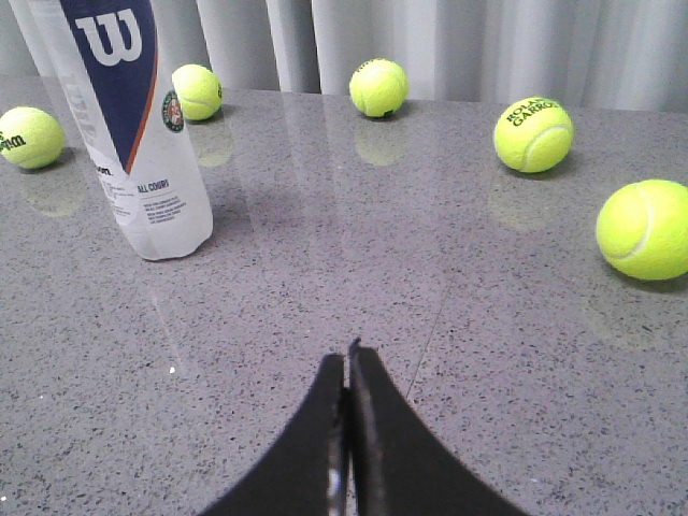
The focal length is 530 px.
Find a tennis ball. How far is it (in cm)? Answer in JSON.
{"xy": [533, 131], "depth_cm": 43.8}
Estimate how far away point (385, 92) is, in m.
0.583
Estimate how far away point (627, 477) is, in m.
0.239
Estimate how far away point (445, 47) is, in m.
0.614
